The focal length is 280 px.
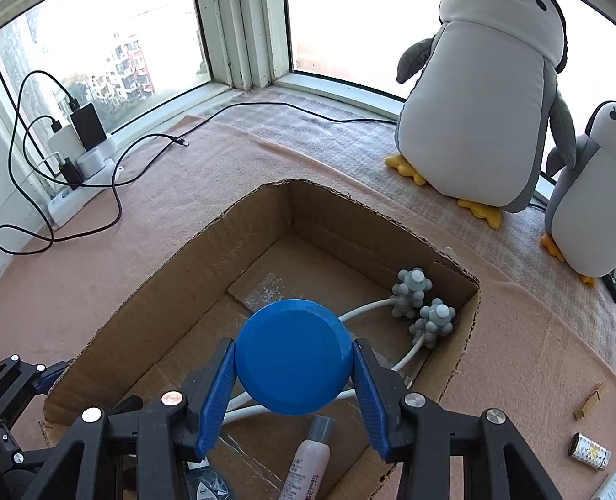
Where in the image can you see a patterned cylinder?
[589,451]

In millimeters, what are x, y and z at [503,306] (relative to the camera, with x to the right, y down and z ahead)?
(178, 46, 208)

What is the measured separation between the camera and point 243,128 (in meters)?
0.389

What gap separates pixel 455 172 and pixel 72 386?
1.249ft

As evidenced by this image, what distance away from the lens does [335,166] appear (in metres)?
0.322

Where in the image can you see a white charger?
(609, 494)

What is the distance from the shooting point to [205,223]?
0.888ft

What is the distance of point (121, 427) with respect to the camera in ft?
0.185

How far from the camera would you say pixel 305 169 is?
0.316 m

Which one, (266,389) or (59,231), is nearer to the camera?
(266,389)

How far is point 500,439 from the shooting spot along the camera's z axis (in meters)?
0.051

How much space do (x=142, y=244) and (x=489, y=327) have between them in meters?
0.340

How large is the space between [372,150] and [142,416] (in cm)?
36.2

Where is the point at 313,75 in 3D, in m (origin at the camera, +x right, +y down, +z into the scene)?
(0.014, -0.335, 0.465)

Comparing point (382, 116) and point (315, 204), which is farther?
point (382, 116)

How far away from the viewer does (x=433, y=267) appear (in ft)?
0.551

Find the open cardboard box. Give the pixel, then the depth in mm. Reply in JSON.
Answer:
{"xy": [182, 266], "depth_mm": 175}

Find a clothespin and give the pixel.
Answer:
[589,403]

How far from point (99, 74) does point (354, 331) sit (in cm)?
51.8

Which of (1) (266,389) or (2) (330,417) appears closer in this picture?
(1) (266,389)

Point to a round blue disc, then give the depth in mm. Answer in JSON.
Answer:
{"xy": [294, 362], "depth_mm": 103}

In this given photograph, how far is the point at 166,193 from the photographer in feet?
1.004
